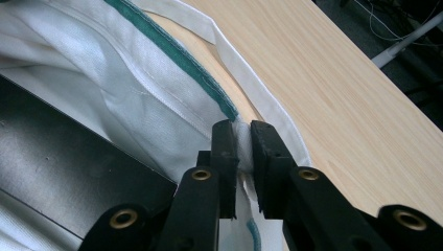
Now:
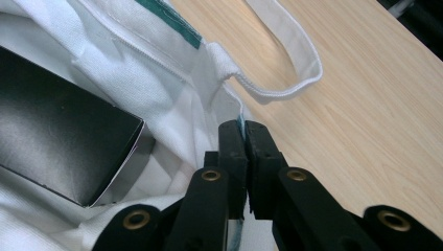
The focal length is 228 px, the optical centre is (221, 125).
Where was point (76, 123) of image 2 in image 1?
[120, 186]
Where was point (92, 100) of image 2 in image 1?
[134, 165]
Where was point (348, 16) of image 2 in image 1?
[349, 76]
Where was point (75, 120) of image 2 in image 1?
[119, 183]
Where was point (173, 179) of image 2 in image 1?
hidden
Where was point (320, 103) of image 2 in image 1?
[323, 158]
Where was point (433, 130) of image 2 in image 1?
[425, 187]
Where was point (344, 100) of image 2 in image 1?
[345, 156]
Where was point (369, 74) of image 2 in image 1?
[367, 132]
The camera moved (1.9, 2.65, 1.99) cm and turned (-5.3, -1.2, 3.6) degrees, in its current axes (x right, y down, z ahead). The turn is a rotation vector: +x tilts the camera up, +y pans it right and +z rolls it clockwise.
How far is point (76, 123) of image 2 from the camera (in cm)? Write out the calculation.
Match in image 1: (120, 186)
Lens distortion: small
Corrected for the turn = (120, 186) rotated by (5.3, 1.2, -3.6) degrees = (131, 169)
Shift in x = 131 - 76 = 55 px
Pixels from centre = 131 - 221 = -90 px
Depth = (focal length * move right - pixels from centre * move ahead) / shift = (228 * 1.9 - (-90) * 1.99) / 55 = (433.2 - (-179.1)) / 55 = 612.3 / 55 = 11.1 cm
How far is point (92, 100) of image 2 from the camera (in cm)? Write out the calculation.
Match in image 1: (134, 165)
Lens distortion: small
Corrected for the turn = (134, 165) rotated by (5.3, 1.2, -3.6) degrees = (142, 148)
Shift in x = 142 - 92 = 50 px
Pixels from centre = 142 - 221 = -79 px
Depth = (focal length * move right - pixels from centre * move ahead) / shift = (228 * 1.9 - (-79) * 1.99) / 50 = (433.2 - (-157.21)) / 50 = 590.41 / 50 = 11.8 cm
